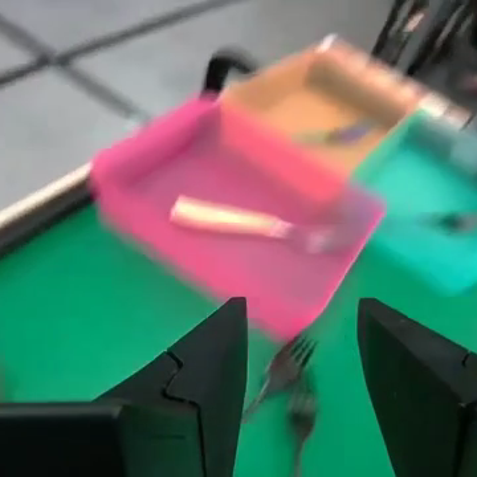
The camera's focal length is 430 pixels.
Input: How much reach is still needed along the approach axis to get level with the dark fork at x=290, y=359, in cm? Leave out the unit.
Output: 23.3
